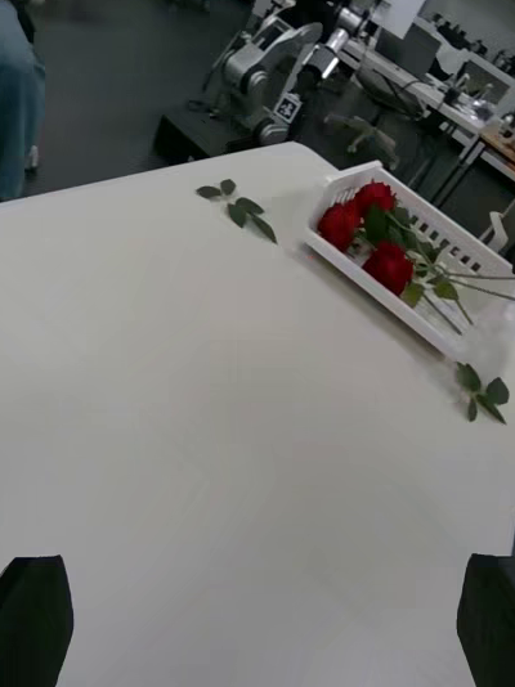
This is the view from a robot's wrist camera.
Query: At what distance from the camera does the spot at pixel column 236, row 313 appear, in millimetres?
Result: 664 mm.
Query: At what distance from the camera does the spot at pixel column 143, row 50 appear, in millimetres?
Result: 3418 mm.
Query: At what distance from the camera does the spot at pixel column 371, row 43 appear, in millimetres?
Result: 2923 mm.
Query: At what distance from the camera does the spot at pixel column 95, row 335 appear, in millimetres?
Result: 539 mm.
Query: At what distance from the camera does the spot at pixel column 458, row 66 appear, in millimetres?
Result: 3343 mm.
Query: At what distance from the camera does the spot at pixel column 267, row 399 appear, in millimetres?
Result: 584 mm.
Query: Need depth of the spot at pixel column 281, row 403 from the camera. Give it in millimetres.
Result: 589 mm.
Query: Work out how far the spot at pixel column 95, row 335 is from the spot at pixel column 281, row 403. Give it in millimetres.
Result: 219 mm.
